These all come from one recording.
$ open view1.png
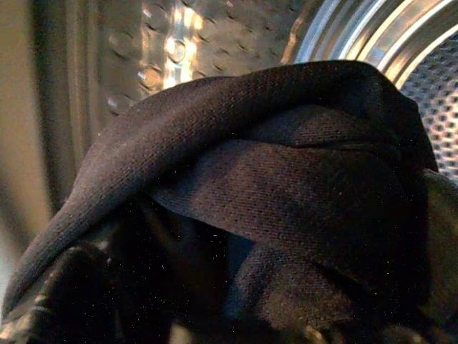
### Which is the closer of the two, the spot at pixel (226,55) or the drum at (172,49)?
The drum at (172,49).

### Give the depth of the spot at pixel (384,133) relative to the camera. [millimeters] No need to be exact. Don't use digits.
Seventy-one millimetres.

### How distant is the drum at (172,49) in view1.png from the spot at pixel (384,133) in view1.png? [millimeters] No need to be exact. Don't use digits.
Two hundred eighty-eight millimetres.

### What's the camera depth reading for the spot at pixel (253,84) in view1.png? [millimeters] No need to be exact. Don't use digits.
Sixty-five millimetres.

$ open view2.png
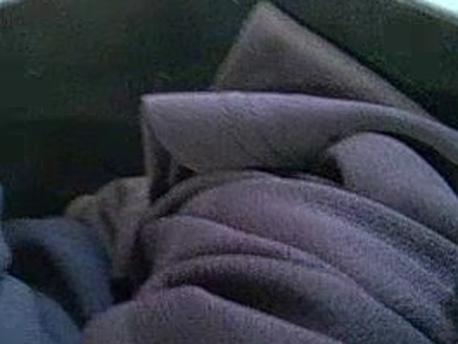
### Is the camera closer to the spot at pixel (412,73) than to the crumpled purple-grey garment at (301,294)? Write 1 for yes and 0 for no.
0

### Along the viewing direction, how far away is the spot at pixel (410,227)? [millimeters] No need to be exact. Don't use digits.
One hundred sixteen millimetres.

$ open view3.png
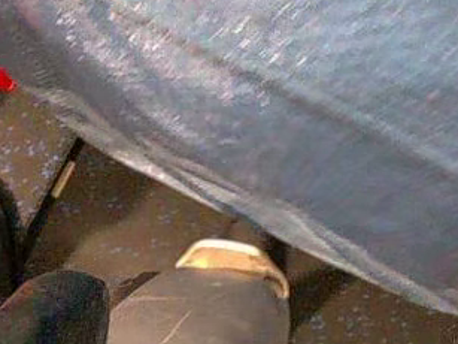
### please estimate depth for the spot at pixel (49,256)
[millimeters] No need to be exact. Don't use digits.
Six hundred thirty-three millimetres.

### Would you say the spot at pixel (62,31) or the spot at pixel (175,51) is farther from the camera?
The spot at pixel (62,31).

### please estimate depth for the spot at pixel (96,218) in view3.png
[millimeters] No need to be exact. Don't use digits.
Six hundred twenty-two millimetres.

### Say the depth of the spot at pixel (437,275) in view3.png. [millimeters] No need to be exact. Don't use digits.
One hundred eighty-three millimetres.

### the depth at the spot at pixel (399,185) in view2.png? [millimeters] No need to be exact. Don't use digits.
One hundred twenty-six millimetres.

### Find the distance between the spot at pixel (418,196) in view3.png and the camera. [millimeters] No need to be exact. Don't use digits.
One hundred thirty-nine millimetres.

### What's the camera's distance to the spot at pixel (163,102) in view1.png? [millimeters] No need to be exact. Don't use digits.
Seventy-eight millimetres.

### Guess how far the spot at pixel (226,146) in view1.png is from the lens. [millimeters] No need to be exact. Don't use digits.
Sixty-five millimetres.

